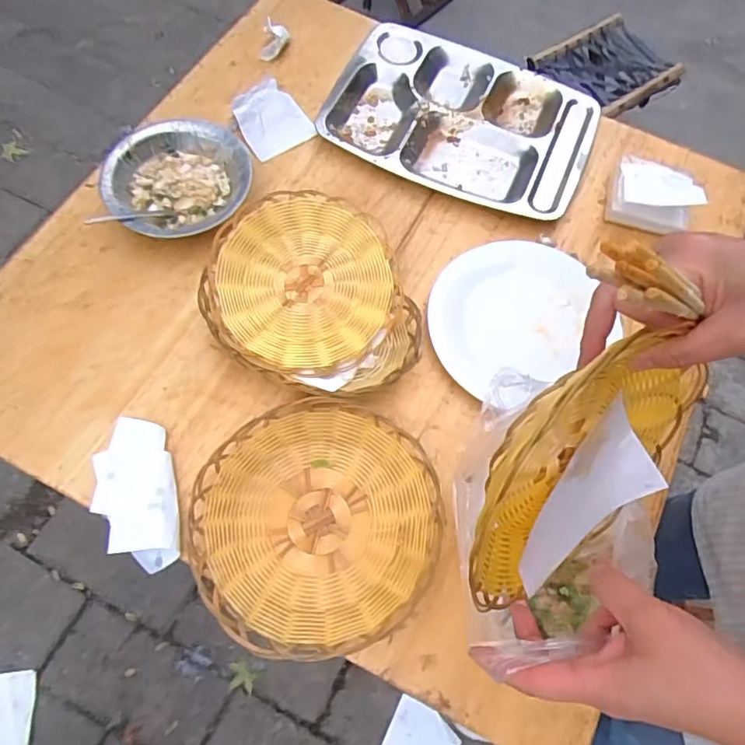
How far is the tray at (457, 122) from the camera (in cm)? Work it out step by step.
Edge pixels: (338, 77), (583, 169)
Actual size ≈ 35.5 cm
Apparent size = √((583 − 338)² + (169 − 77)²) = 262 px
Focal length ≈ 560 px
Depth = focal length × actual size ÷ apparent size = 560 × 35.5 ÷ 262 = 75.9 cm
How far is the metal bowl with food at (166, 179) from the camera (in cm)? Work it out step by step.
Edge pixels: (98, 178), (252, 178)
Actual size ≈ 19.0 cm
Apparent size = 252 − 98 = 154 px
Depth = focal length × actual size ÷ apparent size = 560 × 19.0 ÷ 154 = 69.1 cm
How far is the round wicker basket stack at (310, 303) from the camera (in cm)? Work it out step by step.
Edge pixels: (199, 308), (419, 309)
Actual size ≈ 24.3 cm
Apparent size = √((419 − 199)² + (309 − 308)²) = 220 px
Depth = focal length × actual size ÷ apparent size = 560 × 24.3 ÷ 220 = 61.9 cm
